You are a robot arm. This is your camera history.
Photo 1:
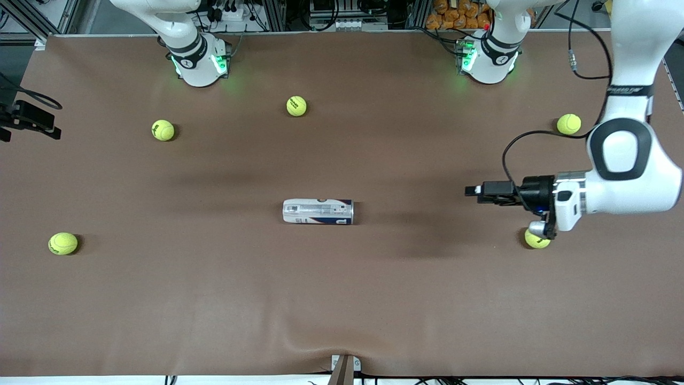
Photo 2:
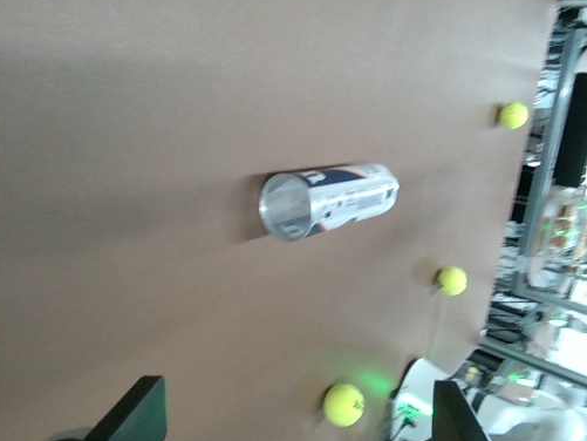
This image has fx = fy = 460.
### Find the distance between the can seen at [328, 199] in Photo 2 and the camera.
0.509 m, roughly.

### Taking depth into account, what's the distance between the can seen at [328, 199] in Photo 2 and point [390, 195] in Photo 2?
Estimated: 0.145 m.

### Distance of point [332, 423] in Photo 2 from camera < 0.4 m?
no

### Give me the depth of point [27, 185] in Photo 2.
It's roughly 0.335 m from the lens.

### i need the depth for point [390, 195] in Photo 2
Approximately 0.618 m.

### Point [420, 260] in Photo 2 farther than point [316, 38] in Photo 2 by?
I'd say 0.422 m.

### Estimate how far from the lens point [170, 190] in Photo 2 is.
Approximately 0.427 m.

